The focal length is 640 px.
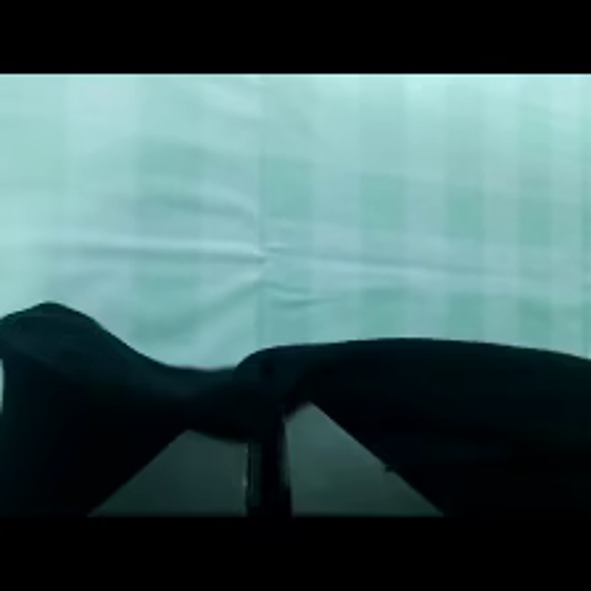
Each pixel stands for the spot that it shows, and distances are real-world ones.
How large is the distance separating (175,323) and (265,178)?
11.0 centimetres

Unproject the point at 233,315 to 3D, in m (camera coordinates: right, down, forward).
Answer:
(-0.025, 0.006, 0.385)

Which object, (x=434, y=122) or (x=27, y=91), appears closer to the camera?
(x=27, y=91)

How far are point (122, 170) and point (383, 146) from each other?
0.619ft

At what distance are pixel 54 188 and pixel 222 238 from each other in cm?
10.1

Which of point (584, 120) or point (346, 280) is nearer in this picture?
point (346, 280)

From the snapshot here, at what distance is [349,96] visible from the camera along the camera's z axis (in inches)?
17.12

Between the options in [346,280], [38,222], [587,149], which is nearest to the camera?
[38,222]

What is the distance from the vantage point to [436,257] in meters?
0.465

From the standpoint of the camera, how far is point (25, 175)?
0.334 metres

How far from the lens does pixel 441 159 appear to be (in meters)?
0.473

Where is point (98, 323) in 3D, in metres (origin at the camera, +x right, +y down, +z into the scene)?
(-0.097, 0.009, 0.348)

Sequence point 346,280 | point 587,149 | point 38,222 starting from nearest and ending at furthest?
point 38,222, point 346,280, point 587,149

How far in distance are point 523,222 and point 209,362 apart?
29.2 cm

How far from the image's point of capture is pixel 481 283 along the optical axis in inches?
19.10

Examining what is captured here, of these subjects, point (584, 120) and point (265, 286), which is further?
point (584, 120)

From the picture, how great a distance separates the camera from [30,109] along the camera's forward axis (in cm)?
33.7

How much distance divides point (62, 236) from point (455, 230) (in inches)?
11.19

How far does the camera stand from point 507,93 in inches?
20.18

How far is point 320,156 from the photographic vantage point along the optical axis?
1.384 feet

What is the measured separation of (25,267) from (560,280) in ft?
1.370

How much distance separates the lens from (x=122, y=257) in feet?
1.169

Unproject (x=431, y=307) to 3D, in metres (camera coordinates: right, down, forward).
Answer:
(0.113, 0.001, 0.460)
